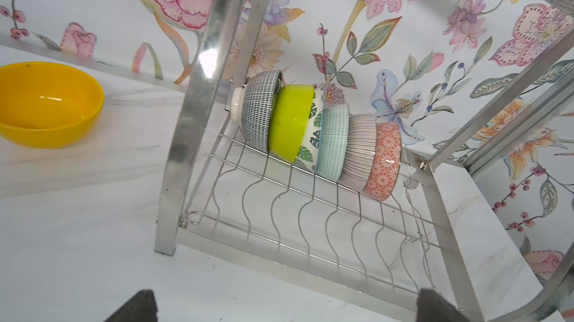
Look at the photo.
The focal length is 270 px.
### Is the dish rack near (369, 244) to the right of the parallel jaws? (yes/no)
yes

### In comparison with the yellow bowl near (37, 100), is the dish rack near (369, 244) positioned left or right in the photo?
right

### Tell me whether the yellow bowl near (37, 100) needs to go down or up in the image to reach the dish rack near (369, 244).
down

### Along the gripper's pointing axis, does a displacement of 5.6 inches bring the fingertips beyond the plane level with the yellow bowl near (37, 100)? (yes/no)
no

